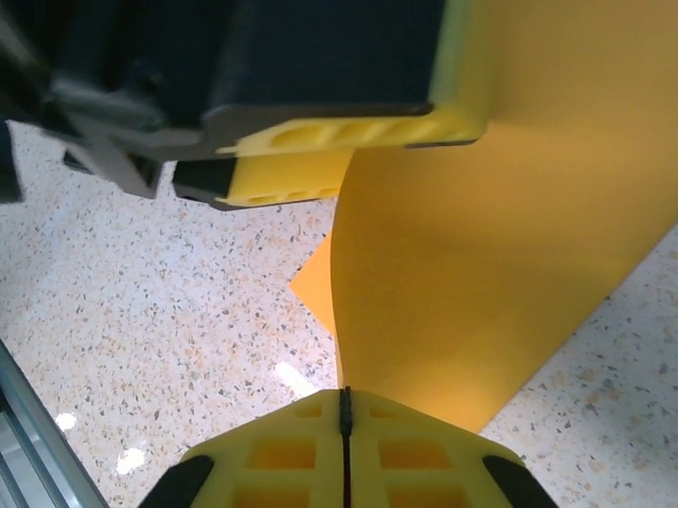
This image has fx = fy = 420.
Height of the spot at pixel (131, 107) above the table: 5 inches.
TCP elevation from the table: 3 inches.
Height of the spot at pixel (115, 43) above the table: 5 inches.
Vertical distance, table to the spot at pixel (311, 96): 4 inches.
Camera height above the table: 6 inches.
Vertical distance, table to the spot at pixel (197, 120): 5 inches.
